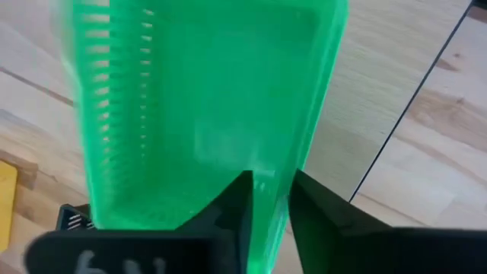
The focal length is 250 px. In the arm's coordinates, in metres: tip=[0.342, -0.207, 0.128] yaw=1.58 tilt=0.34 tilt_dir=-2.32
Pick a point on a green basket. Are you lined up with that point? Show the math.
Green basket: pixel (202, 72)
Going straight down, the gripper lands at: (285, 152)
Offset right in the picture ≈ -0.056 m
Offset up in the picture ≈ 0.055 m
Picture right, in the arm's axes = (cos(yaw), sin(yaw)) = (cos(1.58), sin(1.58)) = (-0.009, 1.000)
Picture up, in the arm's axes = (-sin(yaw), cos(yaw)) = (-1.000, -0.009)
Move = offset right × picture right + offset up × picture up = -0.056 × (-0.009, 1.000) + 0.055 × (-1.000, -0.009) = (-0.054, -0.056) m
Target = tip + move = (0.342, -0.207) + (-0.054, -0.056) = (0.288, -0.263) m
Length of the move = √((-0.054)² + (-0.056)²) = 0.078 m
Lined up (within 0.02 m)? 0.078 ≥ 0.02, so no
